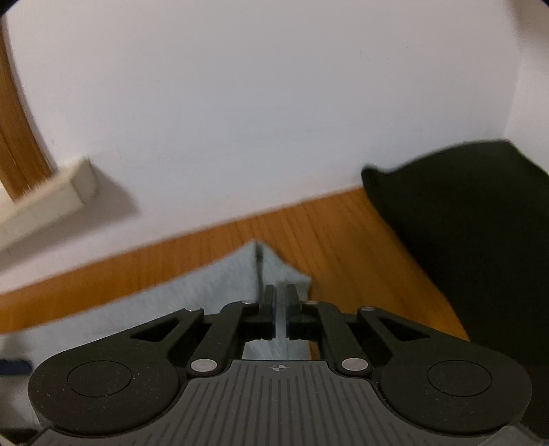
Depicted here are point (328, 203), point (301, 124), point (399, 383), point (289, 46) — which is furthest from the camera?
point (328, 203)

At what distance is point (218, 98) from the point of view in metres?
0.167

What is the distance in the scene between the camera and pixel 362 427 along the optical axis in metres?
0.037

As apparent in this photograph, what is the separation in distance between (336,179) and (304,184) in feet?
0.109

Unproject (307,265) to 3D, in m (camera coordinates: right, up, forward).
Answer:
(0.022, -0.026, 0.203)

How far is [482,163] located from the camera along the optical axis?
0.754 ft

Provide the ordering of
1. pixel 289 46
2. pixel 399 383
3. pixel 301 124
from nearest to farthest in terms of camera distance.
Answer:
pixel 399 383, pixel 289 46, pixel 301 124

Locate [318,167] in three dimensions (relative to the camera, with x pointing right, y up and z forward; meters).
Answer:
(0.035, 0.060, 0.228)

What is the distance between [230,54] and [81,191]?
0.503 feet

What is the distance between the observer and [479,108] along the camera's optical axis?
20.6 centimetres

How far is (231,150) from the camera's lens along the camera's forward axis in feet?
0.647

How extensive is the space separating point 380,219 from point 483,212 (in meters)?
0.108

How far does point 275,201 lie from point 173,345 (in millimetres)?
188

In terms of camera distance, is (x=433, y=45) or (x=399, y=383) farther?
(x=433, y=45)

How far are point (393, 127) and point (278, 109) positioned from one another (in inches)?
4.49

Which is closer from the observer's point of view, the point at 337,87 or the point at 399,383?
the point at 399,383

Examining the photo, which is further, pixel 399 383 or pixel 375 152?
pixel 375 152

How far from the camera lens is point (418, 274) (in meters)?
0.185

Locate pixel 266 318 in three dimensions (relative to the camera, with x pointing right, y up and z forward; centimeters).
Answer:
(-0.5, -3.3, 9.4)

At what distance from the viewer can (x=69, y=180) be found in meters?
0.139

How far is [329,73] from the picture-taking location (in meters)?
0.171

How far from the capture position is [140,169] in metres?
0.185

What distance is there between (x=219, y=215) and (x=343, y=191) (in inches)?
4.97
